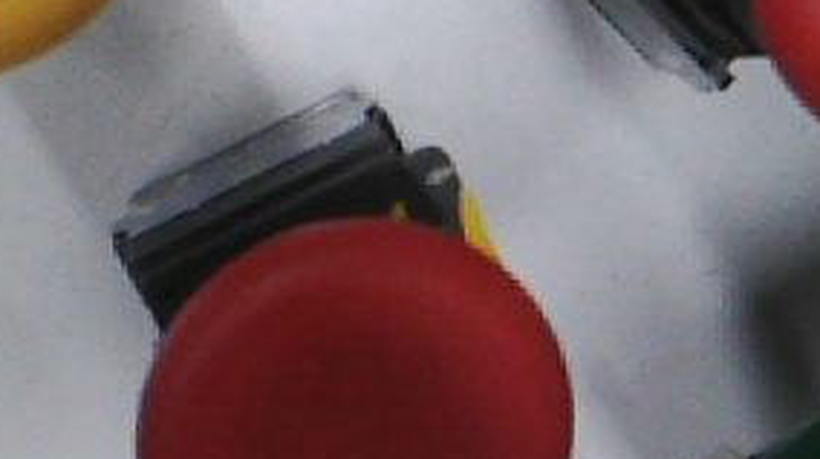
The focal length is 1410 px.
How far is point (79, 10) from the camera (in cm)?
11.1
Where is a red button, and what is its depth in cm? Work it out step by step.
Position in the image: (356, 402)
Edges: (140, 433), (570, 433)
Apparent size = 570 - 140 = 430 px
Physical size ≈ 3.7 cm
Depth = focal length * physical size / apparent size = 1410 * 3.7 / 430 = 12.1 cm
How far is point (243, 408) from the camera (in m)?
0.119
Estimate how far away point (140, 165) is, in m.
0.188
